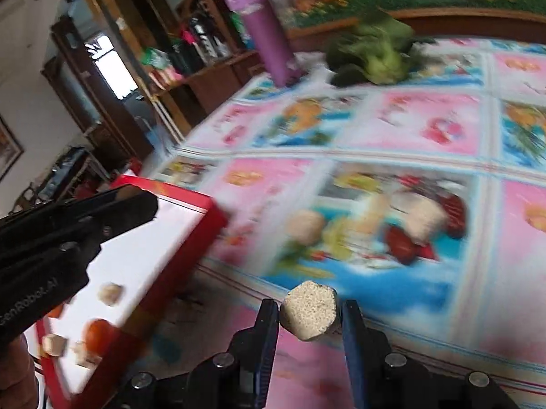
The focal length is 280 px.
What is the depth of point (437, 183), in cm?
18.8
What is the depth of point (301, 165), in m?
0.263
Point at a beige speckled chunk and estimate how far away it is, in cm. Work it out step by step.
Position in the image: (308, 311)
Edges: (293, 334), (327, 286)
Size in the image = sqrt((327 - 293)^2 + (334 - 286)^2) = 59 px
Actual size ≈ 2.6 cm
Depth = focal length * actual size / size in the image = 280 * 2.6 / 59 = 12.3 cm
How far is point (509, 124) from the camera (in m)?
0.200
